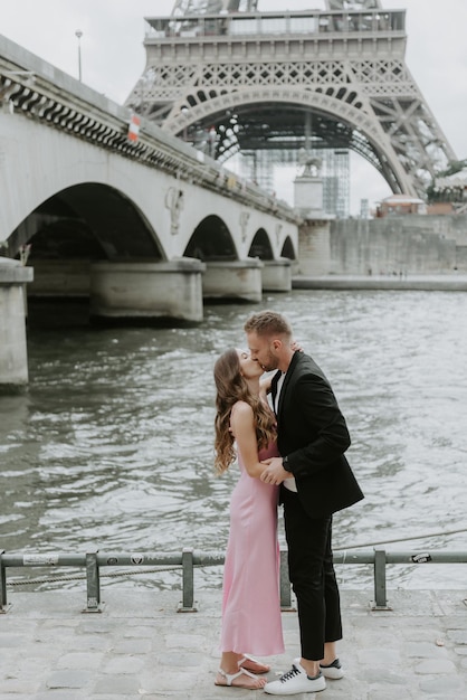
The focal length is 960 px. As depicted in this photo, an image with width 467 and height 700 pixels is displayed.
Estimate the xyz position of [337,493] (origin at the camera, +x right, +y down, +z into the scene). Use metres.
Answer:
(0.43, 0.60, 3.98)

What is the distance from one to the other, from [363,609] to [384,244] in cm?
5657

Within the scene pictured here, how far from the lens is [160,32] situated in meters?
65.2

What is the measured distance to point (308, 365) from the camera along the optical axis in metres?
4.00

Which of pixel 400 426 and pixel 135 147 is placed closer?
pixel 400 426

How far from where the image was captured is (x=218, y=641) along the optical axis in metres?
4.52

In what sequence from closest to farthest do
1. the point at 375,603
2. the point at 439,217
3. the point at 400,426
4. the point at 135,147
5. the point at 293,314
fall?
the point at 375,603 < the point at 400,426 < the point at 135,147 < the point at 293,314 < the point at 439,217

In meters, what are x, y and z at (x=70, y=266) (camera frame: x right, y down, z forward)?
(-6.54, -3.35, 38.53)

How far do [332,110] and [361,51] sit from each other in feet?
14.1

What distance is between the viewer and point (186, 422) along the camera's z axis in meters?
12.5

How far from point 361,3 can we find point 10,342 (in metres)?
62.6

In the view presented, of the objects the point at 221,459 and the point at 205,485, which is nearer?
the point at 221,459

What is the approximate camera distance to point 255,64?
65938 millimetres

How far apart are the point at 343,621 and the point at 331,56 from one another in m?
63.3

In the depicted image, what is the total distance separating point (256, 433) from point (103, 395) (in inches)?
435

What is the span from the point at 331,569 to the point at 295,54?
6447 cm

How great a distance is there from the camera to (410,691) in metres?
3.94

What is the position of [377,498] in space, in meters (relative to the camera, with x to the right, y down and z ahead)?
(1.31, 1.35, 8.73)

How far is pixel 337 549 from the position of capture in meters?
5.14

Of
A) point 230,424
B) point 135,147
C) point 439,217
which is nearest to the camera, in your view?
point 230,424

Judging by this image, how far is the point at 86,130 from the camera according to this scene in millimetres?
19047

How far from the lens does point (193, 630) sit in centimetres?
467

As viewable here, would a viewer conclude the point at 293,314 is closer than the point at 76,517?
No
